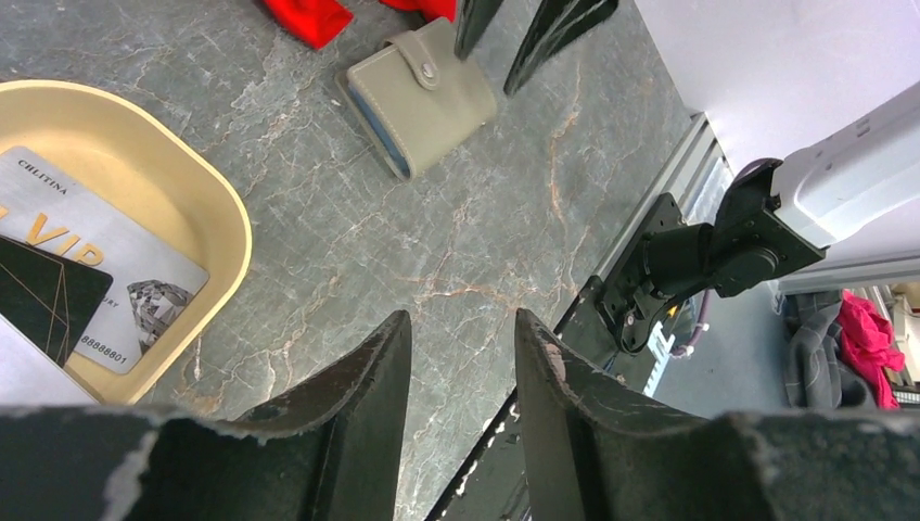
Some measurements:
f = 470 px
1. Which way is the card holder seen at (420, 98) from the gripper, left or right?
I'm going with left.
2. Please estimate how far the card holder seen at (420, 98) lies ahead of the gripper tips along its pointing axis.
I'd say 18.7 cm.
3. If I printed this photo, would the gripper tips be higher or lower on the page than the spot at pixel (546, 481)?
The gripper tips are higher in the photo.
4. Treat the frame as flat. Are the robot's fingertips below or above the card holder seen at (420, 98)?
The robot's fingertips appear below the card holder seen at (420, 98) in the frame.
